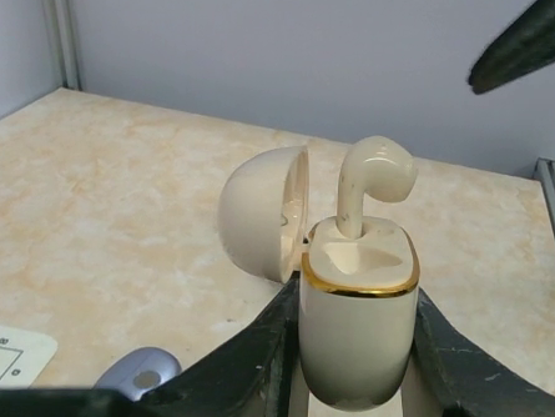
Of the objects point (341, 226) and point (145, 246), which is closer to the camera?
point (341, 226)

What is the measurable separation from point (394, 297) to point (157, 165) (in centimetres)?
60.5

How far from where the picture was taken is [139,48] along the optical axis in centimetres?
85.1

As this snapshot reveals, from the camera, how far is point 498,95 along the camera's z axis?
0.724m

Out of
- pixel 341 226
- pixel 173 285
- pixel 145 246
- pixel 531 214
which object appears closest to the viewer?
pixel 341 226

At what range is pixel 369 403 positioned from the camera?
9.9 cm

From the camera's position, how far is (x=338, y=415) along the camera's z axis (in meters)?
0.379

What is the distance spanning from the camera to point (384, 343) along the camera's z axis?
0.305 feet

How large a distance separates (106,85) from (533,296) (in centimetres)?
71.1

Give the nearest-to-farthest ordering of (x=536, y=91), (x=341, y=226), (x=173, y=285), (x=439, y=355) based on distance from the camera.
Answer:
(x=439, y=355) < (x=341, y=226) < (x=173, y=285) < (x=536, y=91)

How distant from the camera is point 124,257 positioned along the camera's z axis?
1.704ft

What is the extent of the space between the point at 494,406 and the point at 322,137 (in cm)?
78.0

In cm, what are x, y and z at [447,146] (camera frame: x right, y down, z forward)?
(25.4, -9.2, 78.3)

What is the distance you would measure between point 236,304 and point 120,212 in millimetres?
183

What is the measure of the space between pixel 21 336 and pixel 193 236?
0.581 ft

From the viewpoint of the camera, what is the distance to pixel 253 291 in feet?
1.601

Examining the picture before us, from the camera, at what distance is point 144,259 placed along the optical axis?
521 millimetres

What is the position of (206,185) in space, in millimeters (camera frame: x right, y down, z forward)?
(-79, -26, 639)

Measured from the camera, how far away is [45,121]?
2.464 ft

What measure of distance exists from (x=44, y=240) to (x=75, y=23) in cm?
45.5

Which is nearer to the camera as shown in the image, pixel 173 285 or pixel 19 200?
pixel 173 285

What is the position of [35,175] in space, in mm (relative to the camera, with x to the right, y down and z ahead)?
(-263, -36, 635)
